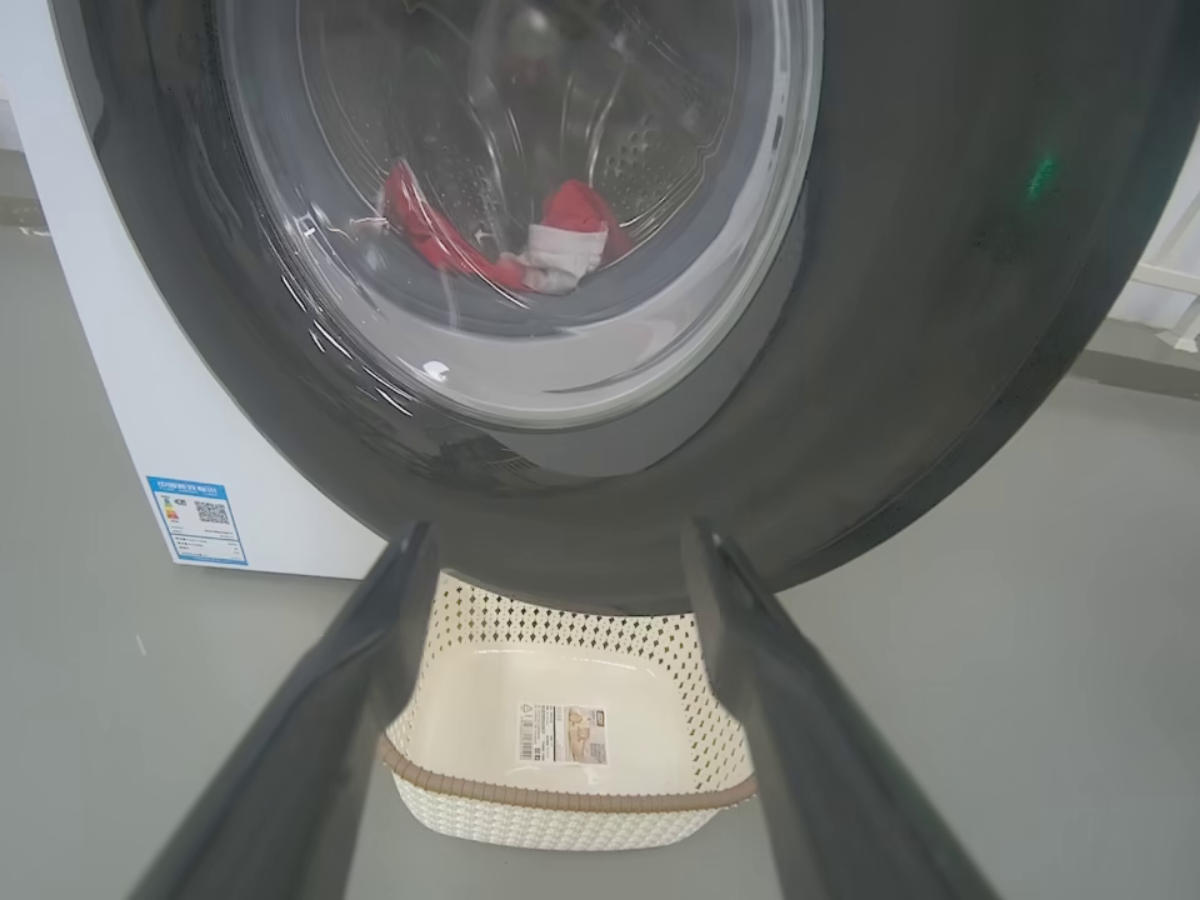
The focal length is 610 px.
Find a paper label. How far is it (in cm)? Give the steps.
Pixel: (556, 729)
Edges: (518, 731), (606, 735)
Span in the image = sqrt((606 - 518)^2 + (735 - 731)^2) = 88 px
Physical span ≈ 7.8 cm
Distance from the camera = focal length * physical span / span in the image = 610 * 7.8 / 88 = 54.1 cm
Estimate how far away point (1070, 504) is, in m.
0.904
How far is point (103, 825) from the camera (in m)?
0.446
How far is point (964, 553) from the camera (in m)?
0.798
